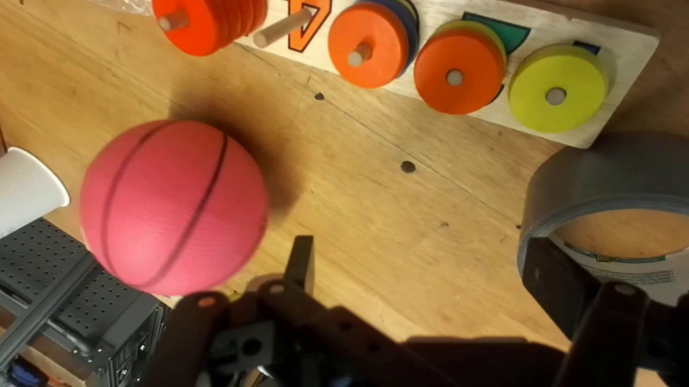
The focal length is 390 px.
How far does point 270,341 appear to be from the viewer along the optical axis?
115 millimetres

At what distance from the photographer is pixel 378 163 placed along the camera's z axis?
0.27 meters

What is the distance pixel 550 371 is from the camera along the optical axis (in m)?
0.09

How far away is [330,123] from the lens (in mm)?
263

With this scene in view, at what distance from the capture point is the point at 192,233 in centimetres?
24.1

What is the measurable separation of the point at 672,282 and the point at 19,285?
4.475ft

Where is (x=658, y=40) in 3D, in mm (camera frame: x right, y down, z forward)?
(116, -58, 148)

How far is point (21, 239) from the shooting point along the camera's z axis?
1.13m

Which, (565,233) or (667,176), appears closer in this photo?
(667,176)

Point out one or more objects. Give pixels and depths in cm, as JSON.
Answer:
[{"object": "grey tape roll", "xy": [608, 180], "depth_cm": 16.3}, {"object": "basketball", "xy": [175, 207], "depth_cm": 23.6}]

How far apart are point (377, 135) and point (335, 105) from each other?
0.03 meters

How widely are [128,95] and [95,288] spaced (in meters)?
1.00

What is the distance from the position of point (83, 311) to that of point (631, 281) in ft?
4.07

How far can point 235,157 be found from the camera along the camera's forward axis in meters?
0.27

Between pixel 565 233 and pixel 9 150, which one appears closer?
pixel 565 233

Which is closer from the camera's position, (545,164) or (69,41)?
(545,164)

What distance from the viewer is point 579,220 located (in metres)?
0.23

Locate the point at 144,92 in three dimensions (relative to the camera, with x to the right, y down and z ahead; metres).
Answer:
(-0.165, -0.084, 0.322)
